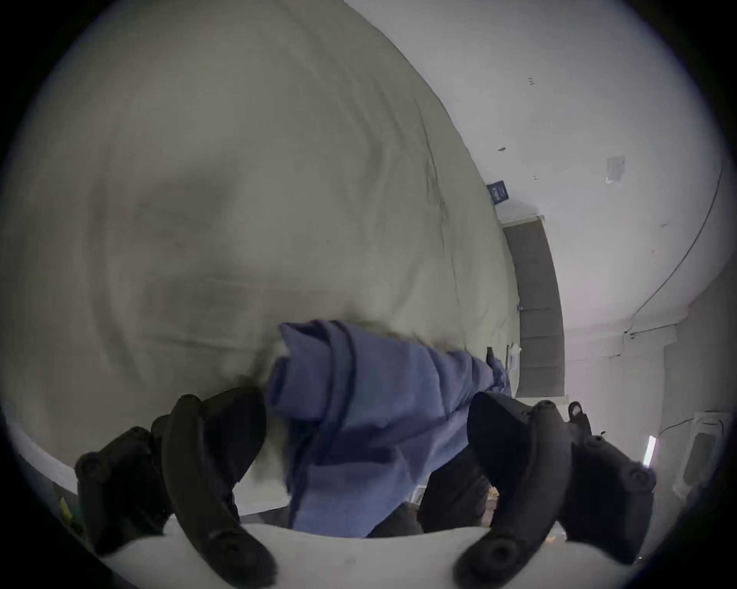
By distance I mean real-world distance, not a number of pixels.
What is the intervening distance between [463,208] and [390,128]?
0.27 metres

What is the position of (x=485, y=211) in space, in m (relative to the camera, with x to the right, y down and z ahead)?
(0.459, -0.331, 0.737)

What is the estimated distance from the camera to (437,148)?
359 millimetres

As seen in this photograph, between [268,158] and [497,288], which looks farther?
[497,288]

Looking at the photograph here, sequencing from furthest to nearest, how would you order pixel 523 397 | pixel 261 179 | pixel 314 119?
pixel 523 397 → pixel 314 119 → pixel 261 179

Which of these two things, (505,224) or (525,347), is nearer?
(525,347)

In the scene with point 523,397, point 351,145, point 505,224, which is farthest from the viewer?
point 505,224

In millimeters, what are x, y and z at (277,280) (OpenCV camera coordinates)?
(-46, -7, 103)

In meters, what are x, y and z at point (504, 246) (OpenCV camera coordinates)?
(0.763, -0.277, 1.054)

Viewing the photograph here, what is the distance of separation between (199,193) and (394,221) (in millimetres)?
159

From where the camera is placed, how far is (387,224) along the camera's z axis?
0.18m

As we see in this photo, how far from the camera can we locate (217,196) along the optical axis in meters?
0.08

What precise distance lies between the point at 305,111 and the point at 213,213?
4.30 inches

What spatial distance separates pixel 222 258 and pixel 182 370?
0.05 meters

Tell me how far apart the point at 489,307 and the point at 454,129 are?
753mm

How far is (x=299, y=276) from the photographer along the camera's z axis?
4.45 inches

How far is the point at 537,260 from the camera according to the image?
105.6cm

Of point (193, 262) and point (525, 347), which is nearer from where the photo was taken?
point (193, 262)

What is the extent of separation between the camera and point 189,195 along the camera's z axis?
6.8 cm

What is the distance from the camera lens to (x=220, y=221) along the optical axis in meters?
0.08

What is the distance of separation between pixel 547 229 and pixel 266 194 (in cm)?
187.7

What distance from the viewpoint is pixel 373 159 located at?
181 mm

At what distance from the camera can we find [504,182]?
1.03 m
